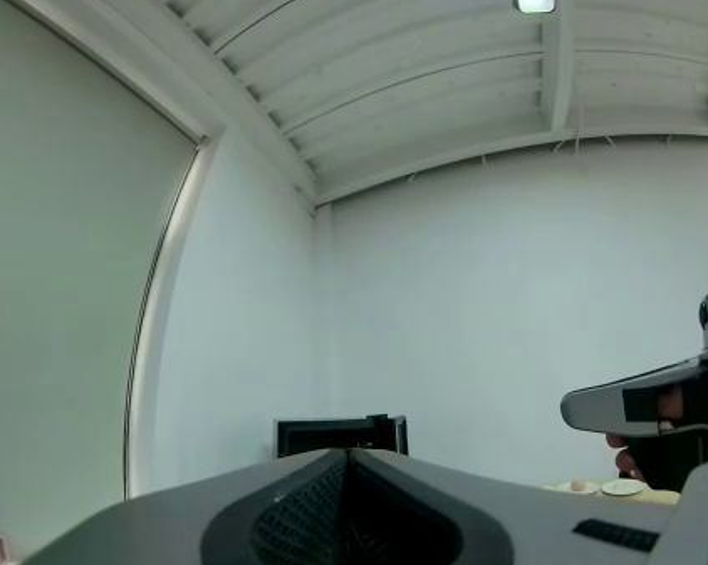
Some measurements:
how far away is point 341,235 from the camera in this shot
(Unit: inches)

85.5 inches

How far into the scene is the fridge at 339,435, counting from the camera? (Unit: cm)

84.7 centimetres

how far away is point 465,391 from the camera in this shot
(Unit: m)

1.316 metres

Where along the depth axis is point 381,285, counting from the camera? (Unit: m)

1.827 metres

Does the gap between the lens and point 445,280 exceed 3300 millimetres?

no

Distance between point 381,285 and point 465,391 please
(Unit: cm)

91.1 centimetres

